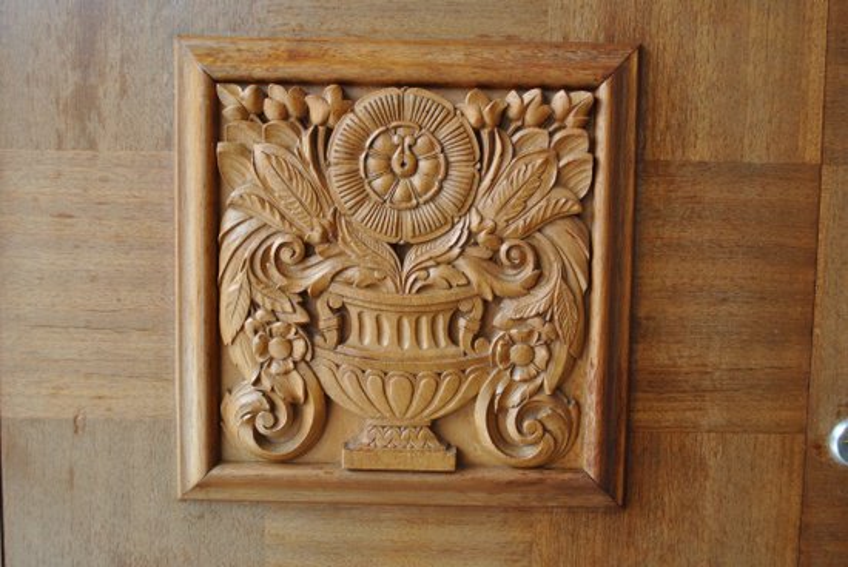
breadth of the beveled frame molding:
34.3 centimeters
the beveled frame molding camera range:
59.8 centimeters
